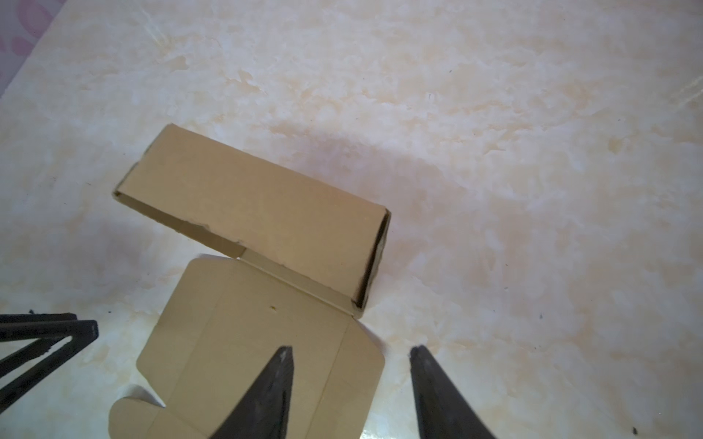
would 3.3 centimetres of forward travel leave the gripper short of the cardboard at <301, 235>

yes

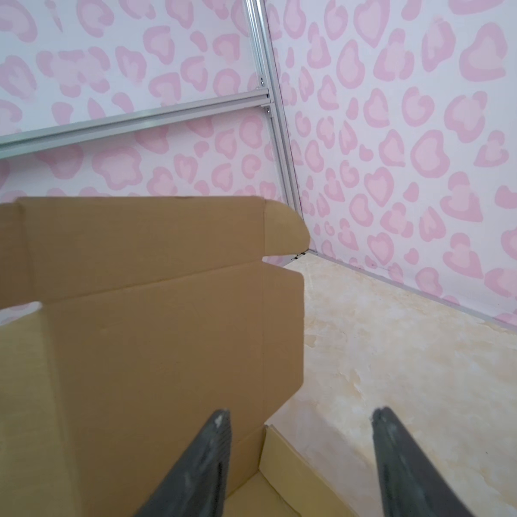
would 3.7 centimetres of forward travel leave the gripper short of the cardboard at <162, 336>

yes

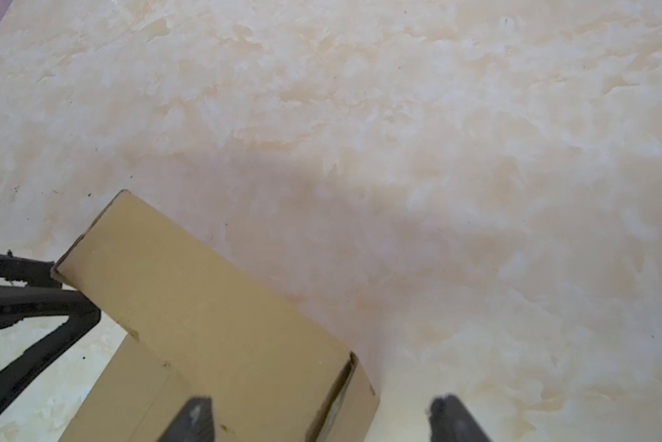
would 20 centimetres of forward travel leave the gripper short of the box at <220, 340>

no

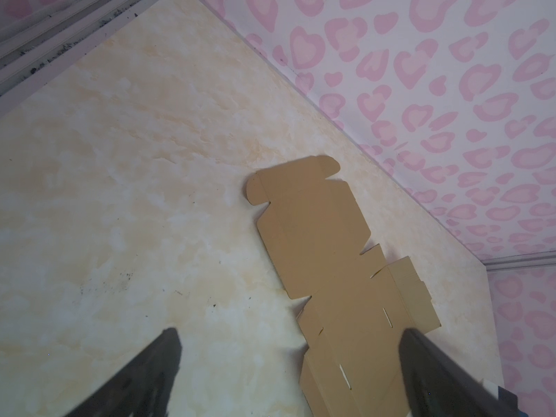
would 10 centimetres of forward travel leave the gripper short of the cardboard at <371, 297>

yes

